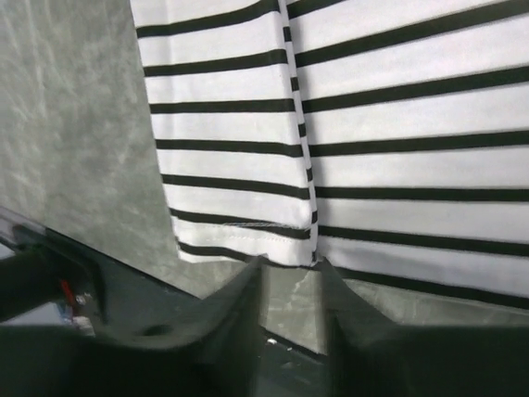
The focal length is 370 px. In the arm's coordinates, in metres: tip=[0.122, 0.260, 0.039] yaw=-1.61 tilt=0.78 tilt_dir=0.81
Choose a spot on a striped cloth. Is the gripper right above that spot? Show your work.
Striped cloth: at (447, 108)
Going straight down, the gripper lands at: (330, 241)
Offset right in the image ≈ 0.046 m
Offset up in the image ≈ 0.062 m
Image right, in the arm's axes = (cos(yaw), sin(yaw)) = (cos(-1.61), sin(-1.61)) = (-0.039, -0.999)
Image up, in the arm's axes = (-sin(yaw), cos(yaw)) = (0.999, -0.039)
Move = offset right × image right + offset up × image up = 0.046 × (-0.039, -0.999) + 0.062 × (0.999, -0.039) = (0.060, -0.048) m
Target = tip + move = (0.122, 0.260) + (0.060, -0.048) = (0.182, 0.212) m
Distance to move = √(0.060² + (-0.048)²) = 0.077 m
Lined up (within 0.02 m)? 0.077 ≥ 0.02, so no
